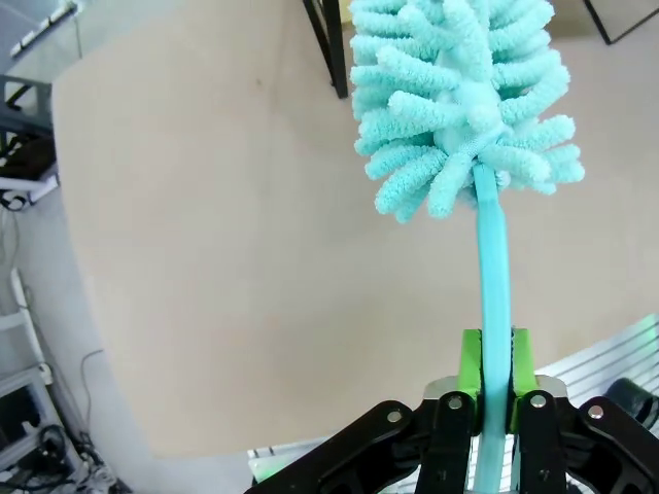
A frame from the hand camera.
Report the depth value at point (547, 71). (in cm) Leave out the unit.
11.3
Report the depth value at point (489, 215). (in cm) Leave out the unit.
12.5
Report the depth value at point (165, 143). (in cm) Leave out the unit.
35.2
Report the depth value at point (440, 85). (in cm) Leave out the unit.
11.6
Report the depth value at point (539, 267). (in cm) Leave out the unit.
38.0
